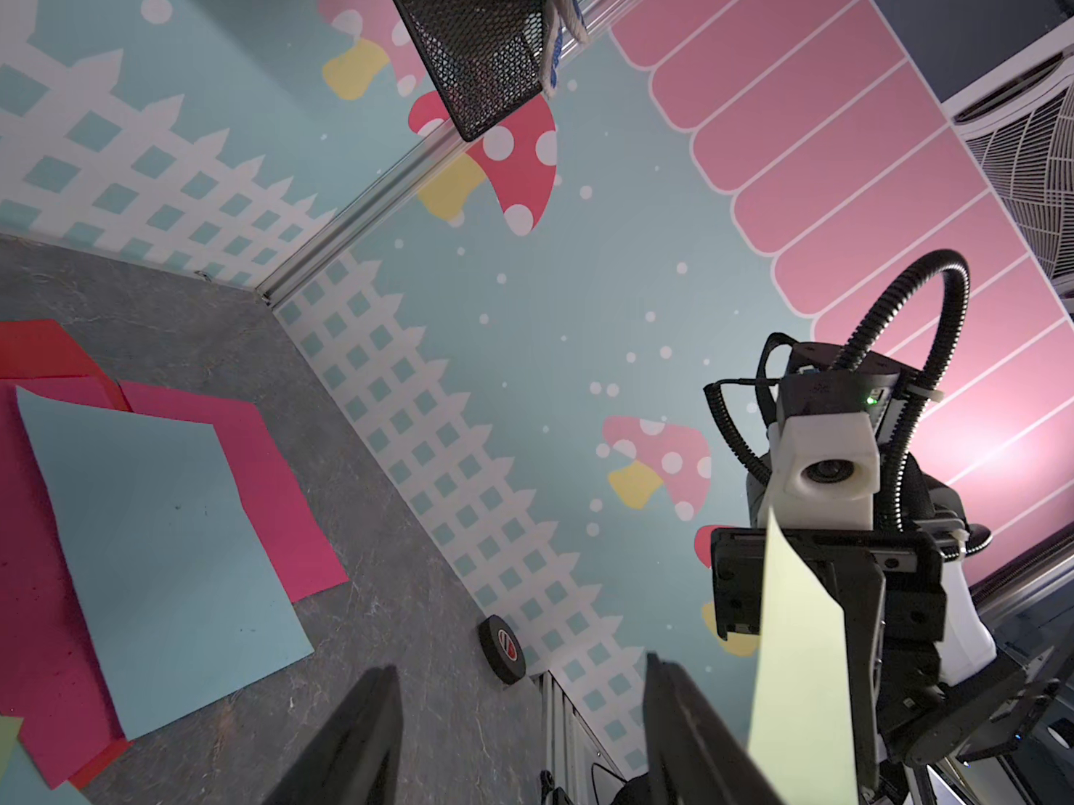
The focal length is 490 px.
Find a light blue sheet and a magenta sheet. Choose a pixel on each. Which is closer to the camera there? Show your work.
Light blue sheet: at (195, 627), depth ~ 31.6 cm
Magenta sheet: at (25, 634), depth ~ 23.8 cm
Depths: 23.8 < 31.6
Closer to the camera: magenta sheet
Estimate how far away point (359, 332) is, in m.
0.78
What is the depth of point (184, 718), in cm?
28.0
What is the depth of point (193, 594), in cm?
32.9
